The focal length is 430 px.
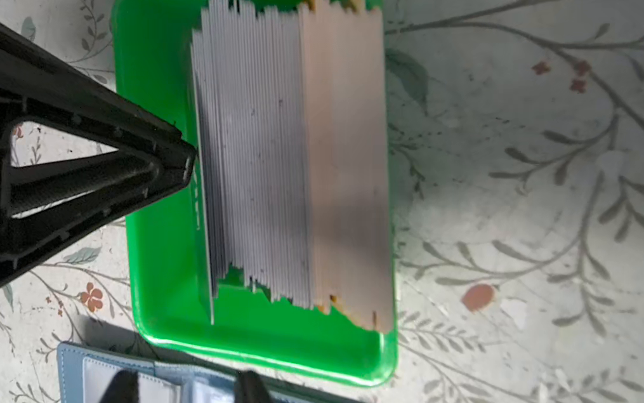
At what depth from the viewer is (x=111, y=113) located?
11.2 cm

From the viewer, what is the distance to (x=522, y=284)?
0.573 feet

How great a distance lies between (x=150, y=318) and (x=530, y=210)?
138mm

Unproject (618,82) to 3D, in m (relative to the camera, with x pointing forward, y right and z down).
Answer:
(0.160, 0.085, -0.035)

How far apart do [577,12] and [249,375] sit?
14.4 cm

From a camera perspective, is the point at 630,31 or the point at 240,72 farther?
the point at 630,31

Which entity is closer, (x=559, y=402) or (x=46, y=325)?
(x=559, y=402)

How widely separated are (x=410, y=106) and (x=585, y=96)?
1.90 inches

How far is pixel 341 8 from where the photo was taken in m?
0.12

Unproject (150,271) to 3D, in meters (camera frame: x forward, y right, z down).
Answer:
(0.161, -0.067, 0.027)

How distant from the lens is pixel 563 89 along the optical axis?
0.531 feet

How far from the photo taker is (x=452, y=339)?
182mm

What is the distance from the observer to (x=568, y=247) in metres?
0.17

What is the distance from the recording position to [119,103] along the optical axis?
0.12 metres

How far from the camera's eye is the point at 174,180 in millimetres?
142

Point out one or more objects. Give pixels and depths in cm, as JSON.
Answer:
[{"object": "credit cards", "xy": [285, 155], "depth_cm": 13.3}]

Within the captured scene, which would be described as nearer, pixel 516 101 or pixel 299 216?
pixel 299 216
